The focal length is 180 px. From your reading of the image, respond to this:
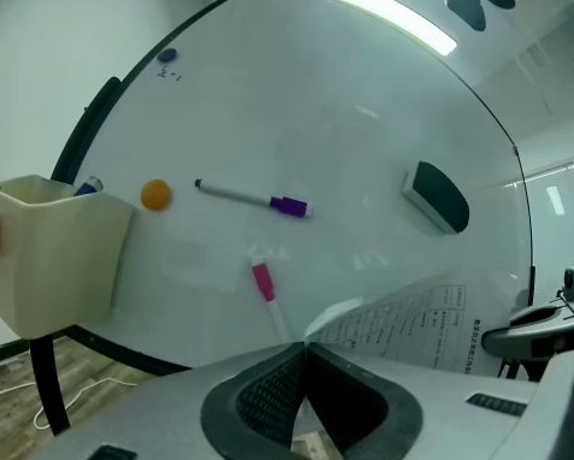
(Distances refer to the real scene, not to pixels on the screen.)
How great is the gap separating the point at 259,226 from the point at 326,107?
18.0 centimetres

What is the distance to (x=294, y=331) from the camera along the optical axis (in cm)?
16.2

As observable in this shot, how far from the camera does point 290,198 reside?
0.185m

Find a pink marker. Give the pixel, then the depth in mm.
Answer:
(264, 284), 163 mm

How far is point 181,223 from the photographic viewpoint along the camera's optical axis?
0.163 m

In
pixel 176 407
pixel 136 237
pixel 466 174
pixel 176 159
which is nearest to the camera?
pixel 176 407

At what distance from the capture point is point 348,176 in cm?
20.2

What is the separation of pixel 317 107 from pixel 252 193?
0.474ft

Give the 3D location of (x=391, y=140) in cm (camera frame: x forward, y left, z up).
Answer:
(22.7, -14.5, 13.3)

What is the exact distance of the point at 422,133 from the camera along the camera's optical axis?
0.818 feet

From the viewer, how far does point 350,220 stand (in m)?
0.192

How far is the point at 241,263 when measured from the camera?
16.6cm

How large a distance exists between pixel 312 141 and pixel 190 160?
0.132 m

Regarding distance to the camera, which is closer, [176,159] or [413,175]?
[176,159]

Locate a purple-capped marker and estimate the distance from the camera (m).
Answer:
(252, 196), 0.177 m

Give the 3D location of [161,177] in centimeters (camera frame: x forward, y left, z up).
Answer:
(16.8, 12.7, 5.6)

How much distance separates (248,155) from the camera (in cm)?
18.6

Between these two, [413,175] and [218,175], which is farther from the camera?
[413,175]

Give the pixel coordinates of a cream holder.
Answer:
(49, 249)

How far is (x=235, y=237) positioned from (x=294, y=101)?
0.597 feet
